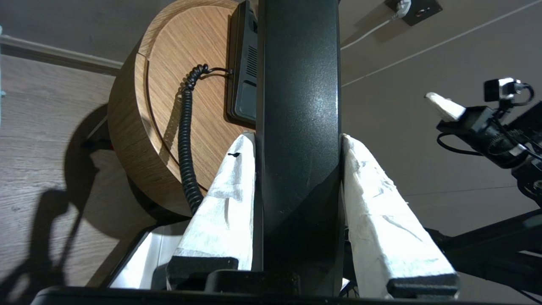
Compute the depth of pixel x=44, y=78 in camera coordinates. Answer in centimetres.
74.5 centimetres from the camera.
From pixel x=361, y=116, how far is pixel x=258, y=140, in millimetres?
Approximately 1123 millimetres.
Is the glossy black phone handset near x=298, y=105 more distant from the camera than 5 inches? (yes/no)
No
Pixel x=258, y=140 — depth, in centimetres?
Pixel x=258, y=140 sits about 10.4 centimetres away.
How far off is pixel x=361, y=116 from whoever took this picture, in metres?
Estimated at 1.149 metres.
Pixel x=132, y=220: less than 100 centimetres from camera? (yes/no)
Yes
